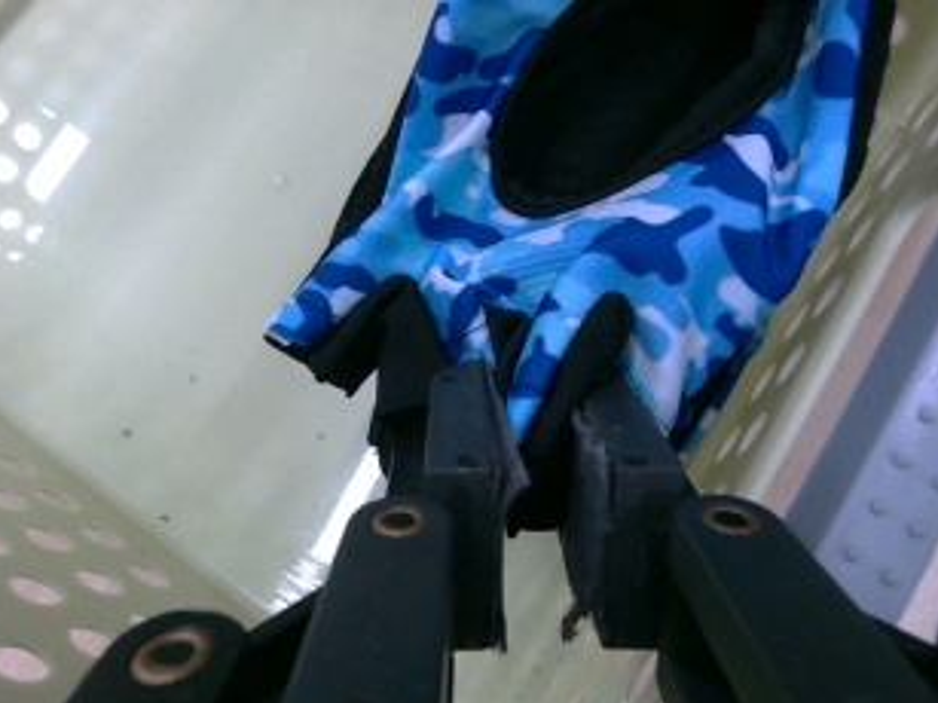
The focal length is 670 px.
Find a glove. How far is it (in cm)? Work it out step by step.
Location: (615, 163)
Edges: (410, 86), (791, 288)
Apparent span = sqrt((791 - 410)^2 + (288 - 86)^2) = 431 px
Actual span: about 6.1 cm
Distance from the camera = focal length * actual span / apparent span = 670 * 6.1 / 431 = 9.5 cm
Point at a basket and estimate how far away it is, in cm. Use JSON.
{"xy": [99, 469], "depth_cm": 17.3}
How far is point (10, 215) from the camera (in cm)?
19.9
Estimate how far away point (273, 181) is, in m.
0.190
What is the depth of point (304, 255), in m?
0.182
